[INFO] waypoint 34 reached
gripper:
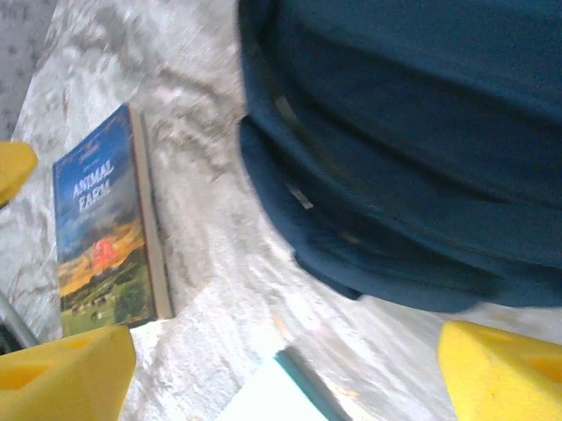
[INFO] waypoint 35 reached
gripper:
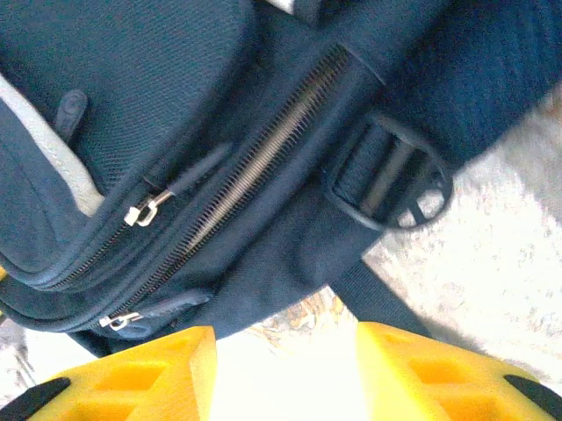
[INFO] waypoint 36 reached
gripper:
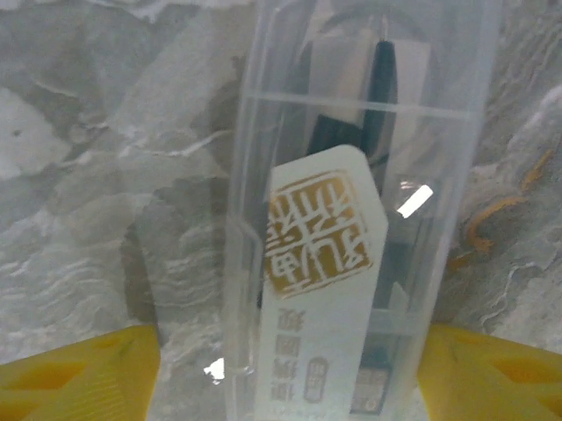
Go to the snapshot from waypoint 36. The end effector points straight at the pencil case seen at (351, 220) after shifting 0.01 m to the right and 0.04 m up.
